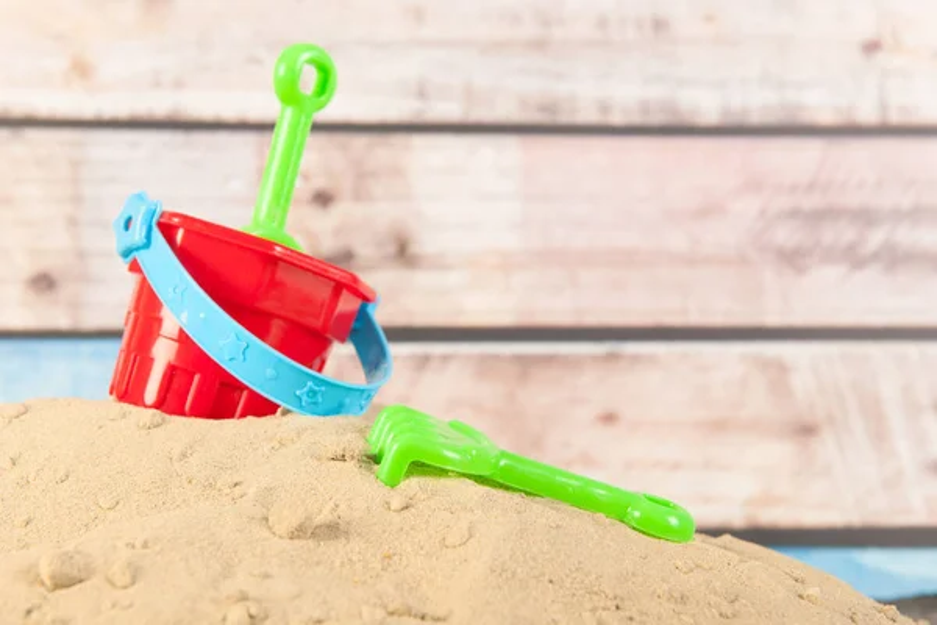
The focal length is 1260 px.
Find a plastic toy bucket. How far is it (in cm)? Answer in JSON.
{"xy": [249, 299], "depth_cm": 51.3}
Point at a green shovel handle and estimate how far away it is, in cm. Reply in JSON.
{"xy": [291, 136], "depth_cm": 55.5}
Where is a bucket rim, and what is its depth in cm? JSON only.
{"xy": [272, 252], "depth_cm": 50.5}
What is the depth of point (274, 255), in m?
0.506
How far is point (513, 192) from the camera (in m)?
0.692
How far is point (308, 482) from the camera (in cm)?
44.7
